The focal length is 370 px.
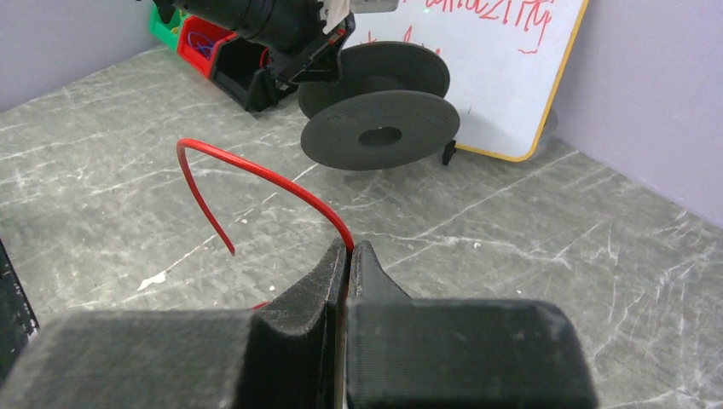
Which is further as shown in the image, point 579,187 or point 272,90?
point 272,90

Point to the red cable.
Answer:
(257, 170)

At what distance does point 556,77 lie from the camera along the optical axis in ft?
1.576

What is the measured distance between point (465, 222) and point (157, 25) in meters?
0.729

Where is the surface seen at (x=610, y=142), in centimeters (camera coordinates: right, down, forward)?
(36.2, -9.0, 54.7)

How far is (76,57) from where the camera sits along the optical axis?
2.319 feet

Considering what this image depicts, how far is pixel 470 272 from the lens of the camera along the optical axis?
46.4 centimetres

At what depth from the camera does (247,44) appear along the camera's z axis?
0.665 m

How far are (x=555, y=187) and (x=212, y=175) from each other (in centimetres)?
51.4

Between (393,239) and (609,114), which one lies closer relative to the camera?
(393,239)

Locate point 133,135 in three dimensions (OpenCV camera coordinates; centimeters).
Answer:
(-39.7, -11.5, 62.1)

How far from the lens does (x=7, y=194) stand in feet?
1.804

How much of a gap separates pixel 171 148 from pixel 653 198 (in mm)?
740

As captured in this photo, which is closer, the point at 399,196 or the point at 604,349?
the point at 604,349

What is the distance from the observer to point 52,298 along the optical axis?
451 millimetres

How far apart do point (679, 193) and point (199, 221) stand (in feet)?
2.219

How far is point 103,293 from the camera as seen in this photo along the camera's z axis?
454 mm

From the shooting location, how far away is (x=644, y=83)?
0.474 metres
